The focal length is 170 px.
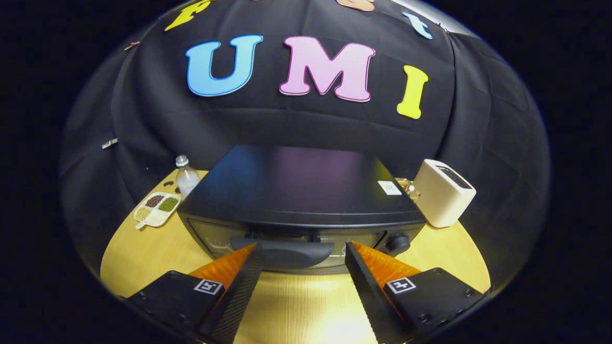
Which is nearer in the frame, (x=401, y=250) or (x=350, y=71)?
(x=401, y=250)

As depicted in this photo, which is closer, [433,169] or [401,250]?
[401,250]

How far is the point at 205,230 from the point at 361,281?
19.3 cm

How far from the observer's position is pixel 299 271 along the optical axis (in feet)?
0.829

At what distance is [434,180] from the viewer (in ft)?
1.333

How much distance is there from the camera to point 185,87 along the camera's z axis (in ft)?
1.572

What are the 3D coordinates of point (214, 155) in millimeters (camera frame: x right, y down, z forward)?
(-404, -89, 670)

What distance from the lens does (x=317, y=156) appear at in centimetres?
31.9

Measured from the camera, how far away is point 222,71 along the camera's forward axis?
1.573ft

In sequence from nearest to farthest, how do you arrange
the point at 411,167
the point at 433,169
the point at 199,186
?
the point at 199,186, the point at 433,169, the point at 411,167

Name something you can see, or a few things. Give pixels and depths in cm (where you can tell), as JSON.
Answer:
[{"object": "long handle", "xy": [283, 250], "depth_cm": 14.6}, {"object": "table", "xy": [288, 311]}, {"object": "toaster oven", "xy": [299, 192], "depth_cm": 21.7}]

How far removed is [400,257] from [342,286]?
171mm

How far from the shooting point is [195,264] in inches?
9.86

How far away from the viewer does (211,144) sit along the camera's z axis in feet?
2.107

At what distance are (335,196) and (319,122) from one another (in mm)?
495

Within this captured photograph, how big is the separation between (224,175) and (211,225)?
0.316 feet

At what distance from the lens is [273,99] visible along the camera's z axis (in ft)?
1.885

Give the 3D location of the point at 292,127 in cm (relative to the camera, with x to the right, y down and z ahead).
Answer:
(-5.2, -20.0, 63.9)
